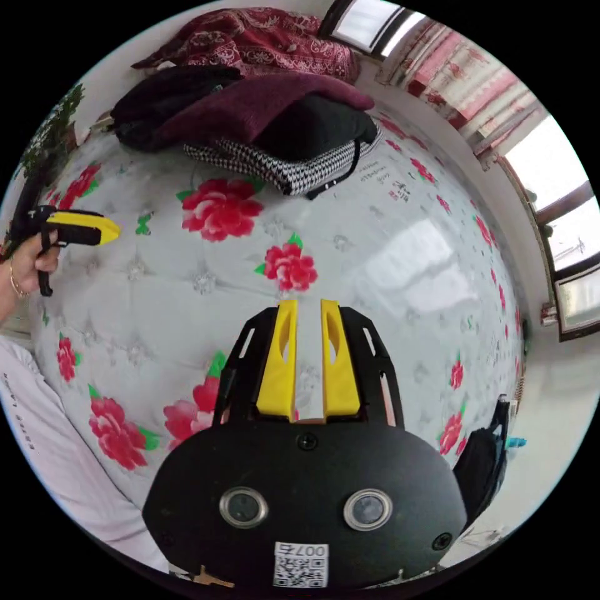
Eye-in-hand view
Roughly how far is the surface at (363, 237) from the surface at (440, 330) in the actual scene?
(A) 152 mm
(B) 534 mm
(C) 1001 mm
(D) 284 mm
(D) 284 mm
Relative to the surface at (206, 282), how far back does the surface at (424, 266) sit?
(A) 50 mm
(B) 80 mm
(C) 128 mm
(C) 128 mm
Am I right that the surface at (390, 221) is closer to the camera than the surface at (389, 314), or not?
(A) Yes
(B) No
(B) No
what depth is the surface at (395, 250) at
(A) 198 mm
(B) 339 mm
(B) 339 mm
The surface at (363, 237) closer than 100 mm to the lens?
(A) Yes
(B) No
(B) No
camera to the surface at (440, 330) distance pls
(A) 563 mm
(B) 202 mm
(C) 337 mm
(C) 337 mm
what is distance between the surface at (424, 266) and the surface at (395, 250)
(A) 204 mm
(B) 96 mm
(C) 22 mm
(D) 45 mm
(B) 96 mm
